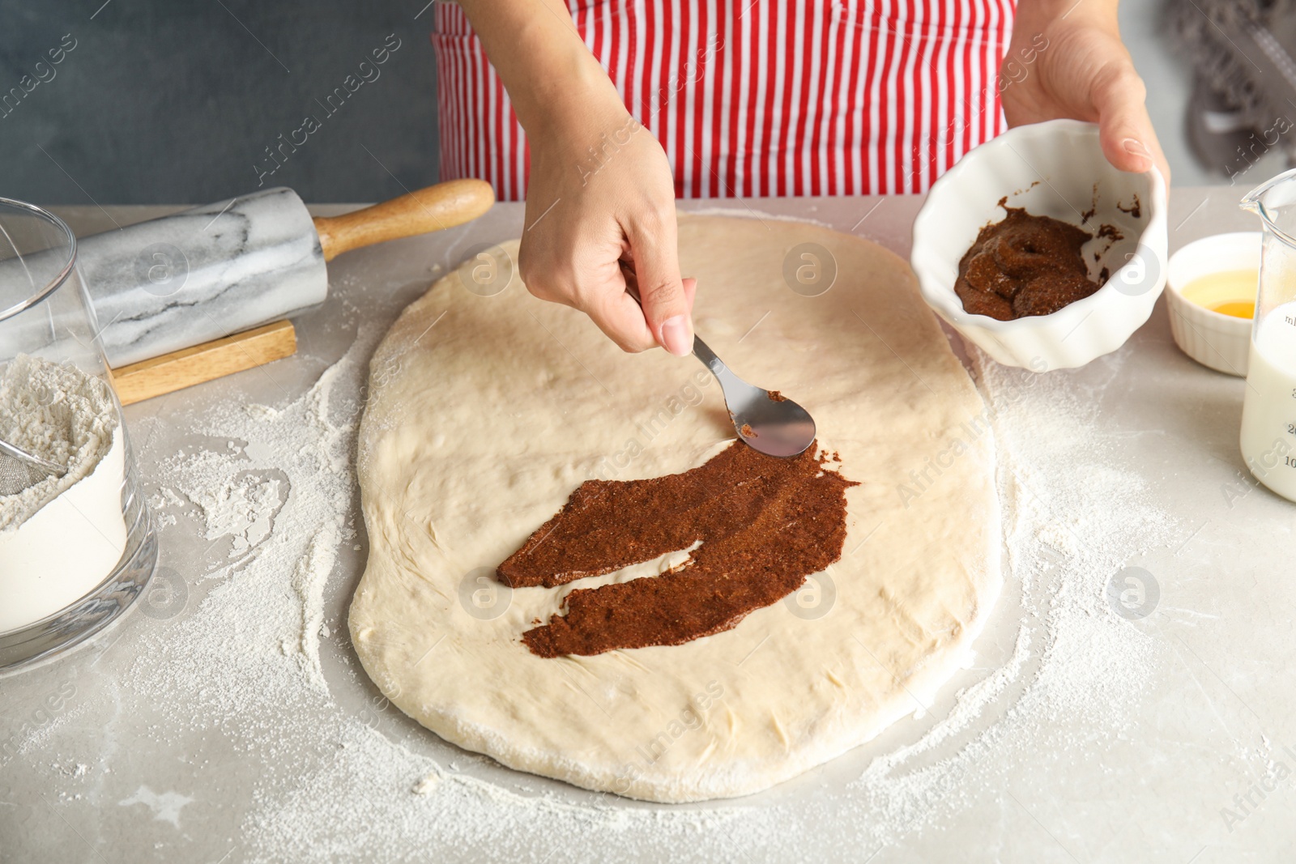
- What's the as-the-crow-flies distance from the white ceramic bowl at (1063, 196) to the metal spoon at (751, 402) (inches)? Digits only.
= 8.8
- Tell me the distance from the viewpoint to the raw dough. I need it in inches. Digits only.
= 30.1
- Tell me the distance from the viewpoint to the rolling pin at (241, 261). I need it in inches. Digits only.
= 31.6
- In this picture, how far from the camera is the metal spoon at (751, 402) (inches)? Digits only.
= 29.7
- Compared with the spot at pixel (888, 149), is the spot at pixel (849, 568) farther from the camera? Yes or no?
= No
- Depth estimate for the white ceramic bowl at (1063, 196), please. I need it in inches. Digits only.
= 30.8
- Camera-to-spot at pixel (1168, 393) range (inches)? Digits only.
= 30.8
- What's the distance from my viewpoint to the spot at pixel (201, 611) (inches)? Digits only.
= 27.6
